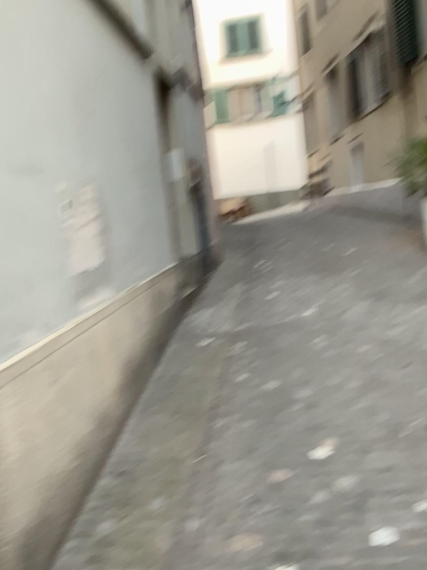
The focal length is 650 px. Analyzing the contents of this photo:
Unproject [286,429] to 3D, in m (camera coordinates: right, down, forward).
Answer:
(0.39, 0.76, 3.40)

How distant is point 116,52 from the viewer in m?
4.33

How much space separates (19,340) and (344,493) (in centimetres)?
146

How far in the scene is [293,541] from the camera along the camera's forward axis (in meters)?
2.40

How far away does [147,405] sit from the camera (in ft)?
12.8

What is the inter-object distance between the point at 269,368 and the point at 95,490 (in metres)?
1.81

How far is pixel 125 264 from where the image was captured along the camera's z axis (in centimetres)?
405

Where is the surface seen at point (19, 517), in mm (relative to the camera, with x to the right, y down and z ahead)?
(-644, 771, 2133)

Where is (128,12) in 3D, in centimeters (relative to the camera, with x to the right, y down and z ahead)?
(-63, -204, 493)

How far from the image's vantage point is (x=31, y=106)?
8.64 ft

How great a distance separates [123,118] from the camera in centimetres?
433

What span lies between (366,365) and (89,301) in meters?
1.96

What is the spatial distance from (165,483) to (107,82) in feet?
7.91

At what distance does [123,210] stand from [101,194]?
48 cm

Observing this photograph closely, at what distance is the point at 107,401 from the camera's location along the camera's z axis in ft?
10.8

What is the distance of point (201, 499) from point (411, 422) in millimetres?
1208

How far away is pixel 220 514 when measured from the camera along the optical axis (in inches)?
104

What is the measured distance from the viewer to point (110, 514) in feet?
8.86
